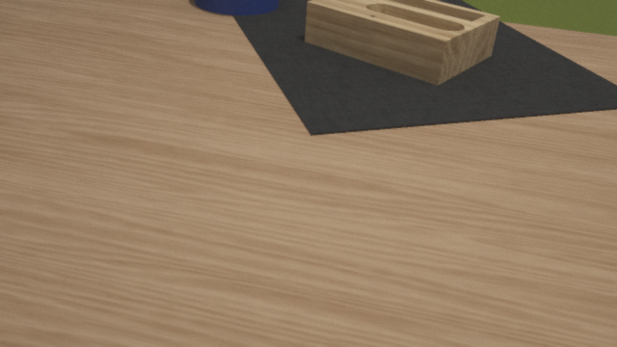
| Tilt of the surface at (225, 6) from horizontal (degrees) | 90 |
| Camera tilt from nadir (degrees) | 59 |
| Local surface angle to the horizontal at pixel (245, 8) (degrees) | 90 |
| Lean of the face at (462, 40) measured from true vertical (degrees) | 0 |
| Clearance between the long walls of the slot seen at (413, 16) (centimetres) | 3.6 |
